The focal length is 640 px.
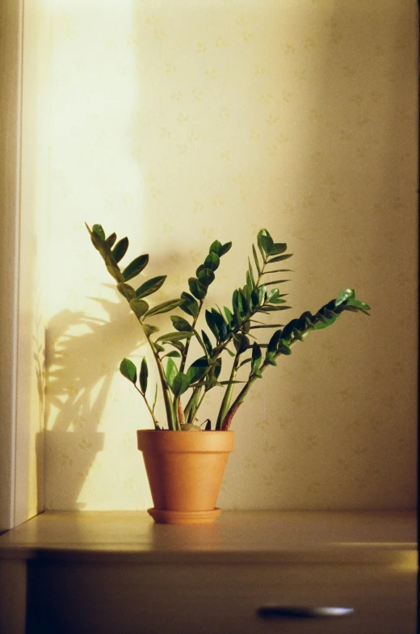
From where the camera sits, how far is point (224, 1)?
4.90 feet

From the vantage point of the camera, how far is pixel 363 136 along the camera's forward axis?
1477 millimetres

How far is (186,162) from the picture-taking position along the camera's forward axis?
4.80ft

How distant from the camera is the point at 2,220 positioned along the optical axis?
114cm

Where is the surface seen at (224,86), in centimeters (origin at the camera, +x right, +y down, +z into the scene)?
(3, -53, 148)

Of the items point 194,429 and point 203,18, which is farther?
point 203,18

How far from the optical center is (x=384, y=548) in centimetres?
96

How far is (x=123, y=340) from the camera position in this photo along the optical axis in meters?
1.42

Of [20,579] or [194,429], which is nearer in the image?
[20,579]

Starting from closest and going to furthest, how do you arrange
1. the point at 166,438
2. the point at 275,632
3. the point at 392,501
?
the point at 275,632 < the point at 166,438 < the point at 392,501

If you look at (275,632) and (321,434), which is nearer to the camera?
(275,632)

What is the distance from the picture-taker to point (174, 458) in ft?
3.82

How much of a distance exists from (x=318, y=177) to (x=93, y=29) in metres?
0.62

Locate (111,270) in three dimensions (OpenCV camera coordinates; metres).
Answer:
(-0.18, -0.09, 1.19)

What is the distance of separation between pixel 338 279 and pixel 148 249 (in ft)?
1.42

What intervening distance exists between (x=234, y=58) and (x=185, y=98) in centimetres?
15

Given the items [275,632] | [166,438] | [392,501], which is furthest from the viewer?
[392,501]

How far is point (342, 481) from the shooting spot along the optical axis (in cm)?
141

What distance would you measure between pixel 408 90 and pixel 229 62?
16.4 inches

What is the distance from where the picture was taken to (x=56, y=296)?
143 centimetres

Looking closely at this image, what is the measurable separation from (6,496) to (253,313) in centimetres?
56

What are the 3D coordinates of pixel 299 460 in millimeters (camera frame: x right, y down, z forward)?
(196, 315, 1409)

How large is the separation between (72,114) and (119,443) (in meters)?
0.75
